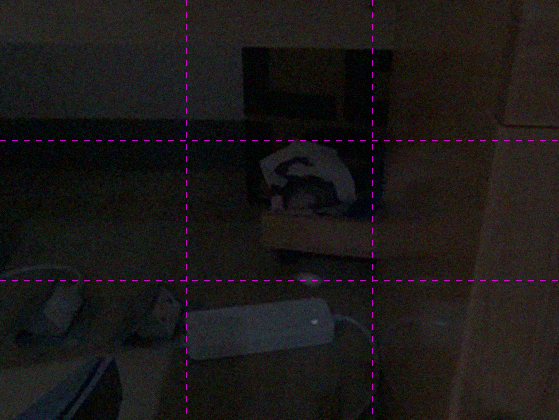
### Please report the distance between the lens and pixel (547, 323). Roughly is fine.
45 cm

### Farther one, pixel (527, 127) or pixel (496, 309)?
pixel (496, 309)

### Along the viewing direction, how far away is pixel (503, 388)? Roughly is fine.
48 cm

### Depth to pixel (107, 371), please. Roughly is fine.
10 cm

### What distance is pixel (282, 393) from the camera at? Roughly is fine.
89 cm

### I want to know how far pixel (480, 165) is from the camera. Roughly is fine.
42 cm

